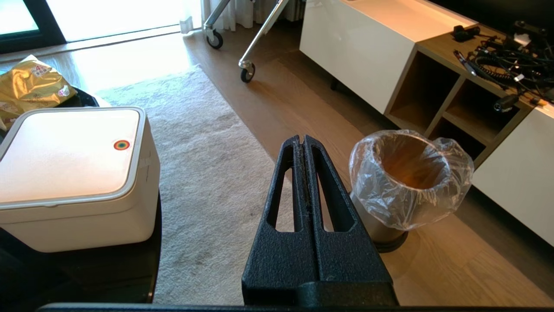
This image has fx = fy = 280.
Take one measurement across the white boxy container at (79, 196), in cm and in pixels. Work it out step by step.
Real size ≈ 17.4 cm
Edge pixels: (78, 107), (81, 248)
Apparent size = sqrt((81 - 78)^2 + (248 - 107)^2) = 141 px
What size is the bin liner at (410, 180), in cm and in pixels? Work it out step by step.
Real size ≈ 27.7 cm
Edge pixels: (350, 168), (466, 193)
Apparent size = sqrt((466 - 350)^2 + (193 - 168)^2) = 119 px
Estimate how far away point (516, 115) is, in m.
0.738
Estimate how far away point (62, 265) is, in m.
0.348
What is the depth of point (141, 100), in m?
1.263
